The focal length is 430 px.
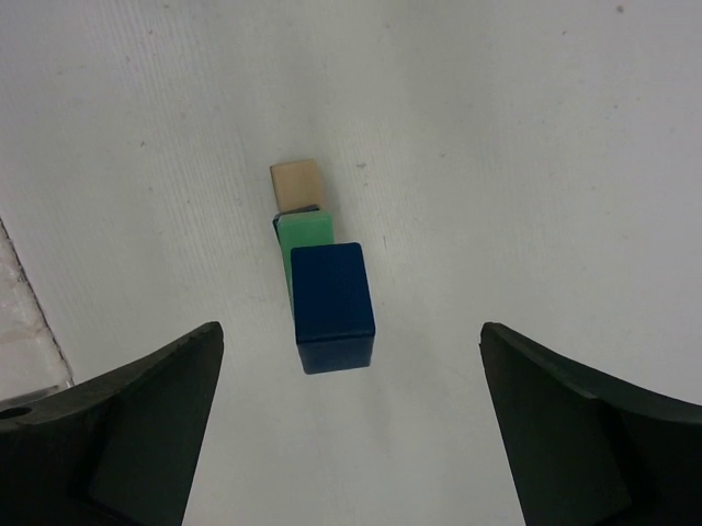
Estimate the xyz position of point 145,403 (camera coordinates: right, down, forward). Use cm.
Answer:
(-4.6, 2.9, 9.2)

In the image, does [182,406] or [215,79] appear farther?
[215,79]

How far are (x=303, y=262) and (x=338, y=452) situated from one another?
0.27 meters

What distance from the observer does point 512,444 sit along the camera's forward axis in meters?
0.12

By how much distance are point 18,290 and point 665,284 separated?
52.7 centimetres

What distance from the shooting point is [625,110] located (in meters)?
0.34

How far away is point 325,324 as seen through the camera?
163mm

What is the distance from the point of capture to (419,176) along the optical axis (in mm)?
333

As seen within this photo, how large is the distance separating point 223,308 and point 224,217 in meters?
0.07

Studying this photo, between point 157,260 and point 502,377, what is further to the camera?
point 157,260

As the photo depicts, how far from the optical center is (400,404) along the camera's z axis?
379 mm

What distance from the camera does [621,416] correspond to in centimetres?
7.1

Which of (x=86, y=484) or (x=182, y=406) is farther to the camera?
(x=182, y=406)

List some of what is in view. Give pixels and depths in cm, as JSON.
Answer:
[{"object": "blue block", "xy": [332, 301], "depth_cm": 16.7}, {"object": "tan bar", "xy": [295, 183], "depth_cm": 28.3}, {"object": "green block", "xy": [304, 232], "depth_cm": 23.5}]

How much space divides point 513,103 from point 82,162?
32.0 centimetres

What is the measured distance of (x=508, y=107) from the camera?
327 mm

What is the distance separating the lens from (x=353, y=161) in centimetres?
32.5

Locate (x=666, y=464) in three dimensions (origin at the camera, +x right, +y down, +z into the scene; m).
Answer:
(0.044, 0.028, 0.061)
